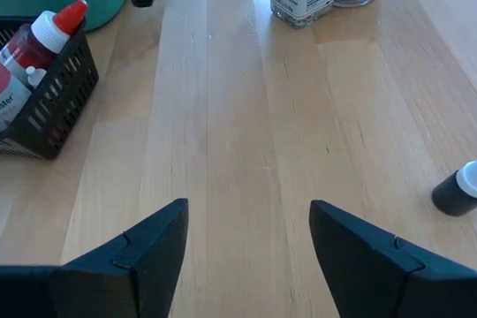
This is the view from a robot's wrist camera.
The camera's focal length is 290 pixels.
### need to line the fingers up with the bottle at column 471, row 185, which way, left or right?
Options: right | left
right

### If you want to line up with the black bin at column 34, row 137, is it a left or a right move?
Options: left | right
left

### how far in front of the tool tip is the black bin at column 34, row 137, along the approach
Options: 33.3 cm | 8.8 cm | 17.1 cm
8.8 cm

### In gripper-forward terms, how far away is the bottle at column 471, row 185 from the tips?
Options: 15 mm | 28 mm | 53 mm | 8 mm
28 mm

